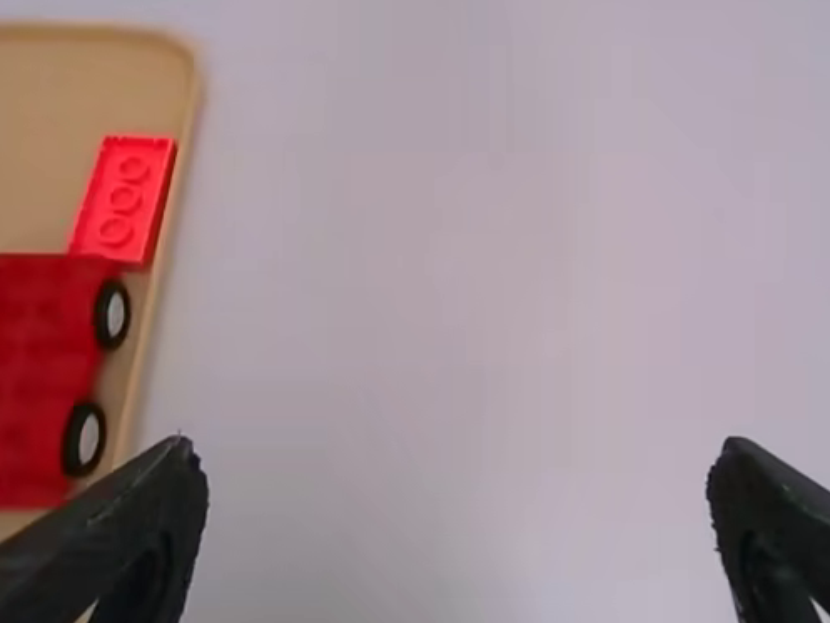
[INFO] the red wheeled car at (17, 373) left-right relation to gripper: left
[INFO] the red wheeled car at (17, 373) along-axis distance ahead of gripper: 4.6 inches
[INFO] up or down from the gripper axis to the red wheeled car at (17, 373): down
